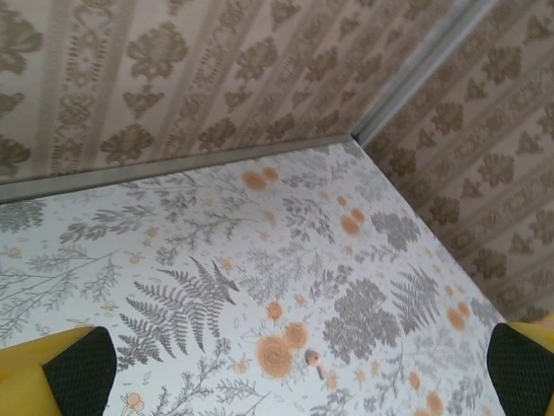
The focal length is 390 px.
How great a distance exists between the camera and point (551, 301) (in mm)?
705

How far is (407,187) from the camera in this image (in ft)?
2.831

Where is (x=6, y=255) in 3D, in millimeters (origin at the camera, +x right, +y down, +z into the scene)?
(-250, 44, 364)

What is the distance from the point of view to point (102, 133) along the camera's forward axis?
1.469 feet

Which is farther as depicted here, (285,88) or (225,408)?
(285,88)

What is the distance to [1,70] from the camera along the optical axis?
1.067ft

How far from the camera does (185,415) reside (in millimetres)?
355

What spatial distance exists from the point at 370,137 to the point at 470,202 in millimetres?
264

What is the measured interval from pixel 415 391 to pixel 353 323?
119 millimetres

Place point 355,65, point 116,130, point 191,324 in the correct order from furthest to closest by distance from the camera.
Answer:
point 355,65, point 116,130, point 191,324

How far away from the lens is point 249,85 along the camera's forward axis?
1.745 ft

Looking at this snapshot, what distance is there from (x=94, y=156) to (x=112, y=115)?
0.215 feet

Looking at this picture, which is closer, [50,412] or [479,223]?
[50,412]

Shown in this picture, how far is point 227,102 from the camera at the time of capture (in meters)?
0.534

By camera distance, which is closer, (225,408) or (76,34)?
(76,34)

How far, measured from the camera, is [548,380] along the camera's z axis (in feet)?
0.239

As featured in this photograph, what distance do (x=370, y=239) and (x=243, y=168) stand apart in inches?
9.68

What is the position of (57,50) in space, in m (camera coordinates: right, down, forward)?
(-0.191, -0.137, 0.338)

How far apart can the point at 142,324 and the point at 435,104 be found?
691 millimetres

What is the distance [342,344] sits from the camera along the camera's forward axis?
491 millimetres

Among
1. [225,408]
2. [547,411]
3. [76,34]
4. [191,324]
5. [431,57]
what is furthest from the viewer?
[431,57]

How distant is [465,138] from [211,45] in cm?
55.6

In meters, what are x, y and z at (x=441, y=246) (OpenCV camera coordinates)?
(0.328, 0.078, 0.754)
